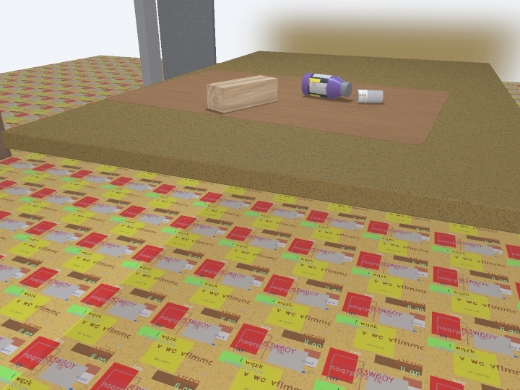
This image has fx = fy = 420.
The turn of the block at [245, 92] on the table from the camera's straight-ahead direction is 45 deg.
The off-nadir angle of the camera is 65 deg.
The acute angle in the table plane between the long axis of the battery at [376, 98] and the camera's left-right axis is 1 deg.
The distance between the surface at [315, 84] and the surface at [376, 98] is 13.0 cm.
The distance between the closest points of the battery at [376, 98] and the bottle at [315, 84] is 1.4 cm.
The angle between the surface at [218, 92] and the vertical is 0 deg.
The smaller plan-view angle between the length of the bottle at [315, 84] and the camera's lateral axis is 36 deg.
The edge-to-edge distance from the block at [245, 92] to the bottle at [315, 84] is 6.8 cm.
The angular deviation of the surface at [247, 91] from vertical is 0 deg.
